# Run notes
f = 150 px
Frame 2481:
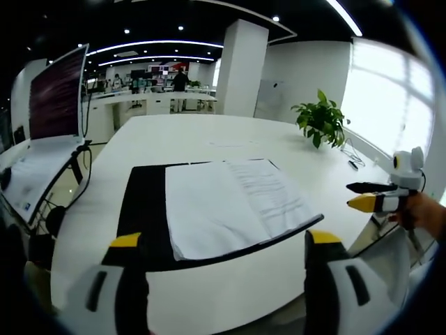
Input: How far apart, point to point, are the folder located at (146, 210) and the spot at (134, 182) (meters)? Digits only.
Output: 0.11
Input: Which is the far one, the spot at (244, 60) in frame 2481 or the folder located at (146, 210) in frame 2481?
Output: spot at (244, 60) in frame 2481
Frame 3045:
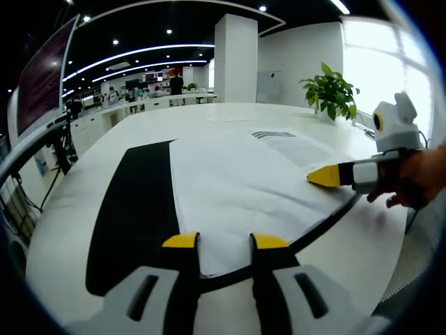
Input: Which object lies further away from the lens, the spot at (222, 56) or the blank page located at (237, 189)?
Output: spot at (222, 56)
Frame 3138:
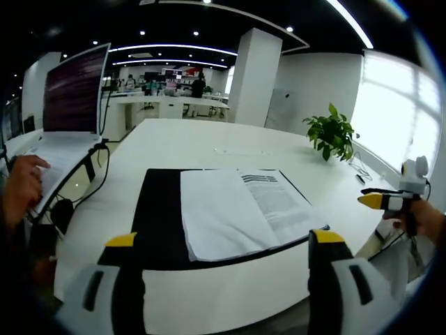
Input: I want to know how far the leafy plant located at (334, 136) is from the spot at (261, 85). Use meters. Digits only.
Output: 2.43
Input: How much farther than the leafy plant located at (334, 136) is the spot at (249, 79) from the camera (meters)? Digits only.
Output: 1.79
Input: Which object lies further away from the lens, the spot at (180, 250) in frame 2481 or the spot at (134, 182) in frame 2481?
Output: spot at (134, 182) in frame 2481
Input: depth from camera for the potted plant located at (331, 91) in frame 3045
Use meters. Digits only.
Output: 0.58
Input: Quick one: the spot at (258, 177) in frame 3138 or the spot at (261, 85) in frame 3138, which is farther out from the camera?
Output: spot at (261, 85) in frame 3138
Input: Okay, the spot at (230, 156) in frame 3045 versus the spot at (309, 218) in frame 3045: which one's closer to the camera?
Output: spot at (309, 218) in frame 3045
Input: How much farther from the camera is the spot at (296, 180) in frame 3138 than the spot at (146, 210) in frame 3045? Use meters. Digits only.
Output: 0.37
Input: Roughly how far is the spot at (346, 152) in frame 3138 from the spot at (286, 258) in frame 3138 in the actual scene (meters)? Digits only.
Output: 0.90
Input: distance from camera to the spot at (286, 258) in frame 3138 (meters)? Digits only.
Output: 0.24
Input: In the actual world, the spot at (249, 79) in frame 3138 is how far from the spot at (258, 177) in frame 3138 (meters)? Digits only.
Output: 2.68
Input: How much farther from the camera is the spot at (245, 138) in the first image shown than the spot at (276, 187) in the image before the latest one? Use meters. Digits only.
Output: 0.57
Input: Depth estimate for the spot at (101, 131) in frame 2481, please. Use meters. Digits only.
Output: 1.78
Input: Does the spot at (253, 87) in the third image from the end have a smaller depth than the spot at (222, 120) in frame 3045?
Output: no
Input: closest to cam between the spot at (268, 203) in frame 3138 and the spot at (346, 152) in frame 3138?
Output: spot at (268, 203) in frame 3138
